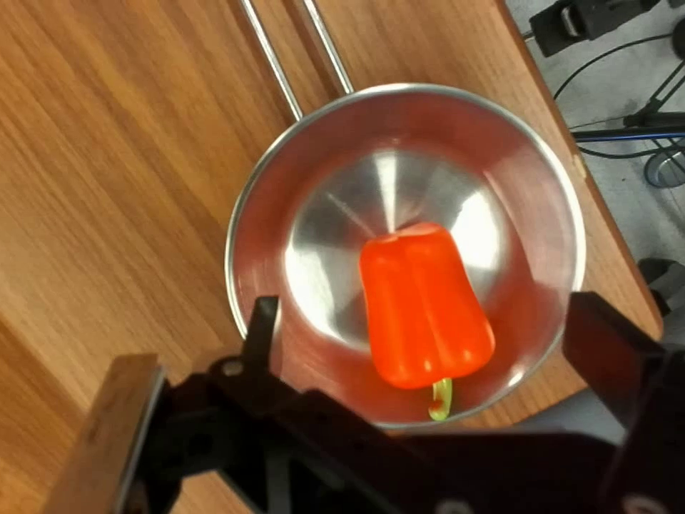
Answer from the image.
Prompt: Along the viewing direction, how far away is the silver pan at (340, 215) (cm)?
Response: 22.1

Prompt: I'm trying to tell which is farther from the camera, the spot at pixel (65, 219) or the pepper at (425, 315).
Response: spot at pixel (65, 219)

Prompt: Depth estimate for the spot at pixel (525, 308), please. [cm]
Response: 21.9

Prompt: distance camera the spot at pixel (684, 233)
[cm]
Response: 102.9

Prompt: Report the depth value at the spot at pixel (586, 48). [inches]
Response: 36.6

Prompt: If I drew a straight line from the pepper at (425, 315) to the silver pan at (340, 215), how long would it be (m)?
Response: 0.058

